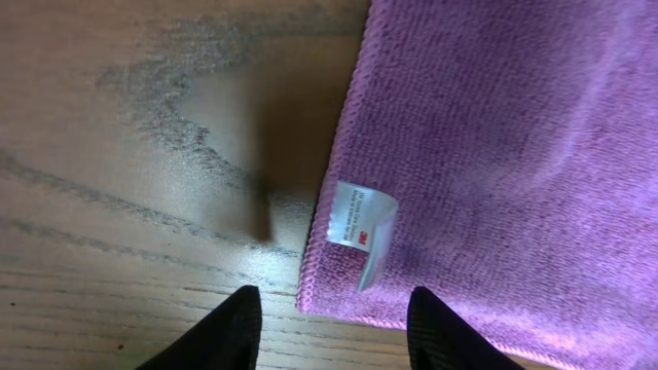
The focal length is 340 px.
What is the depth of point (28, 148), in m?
0.10
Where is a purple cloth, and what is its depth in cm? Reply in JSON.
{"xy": [499, 124], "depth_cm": 10.3}
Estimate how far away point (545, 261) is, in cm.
12.7
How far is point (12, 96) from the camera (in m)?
0.09
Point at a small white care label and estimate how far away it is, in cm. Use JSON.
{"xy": [364, 209], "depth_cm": 10.6}
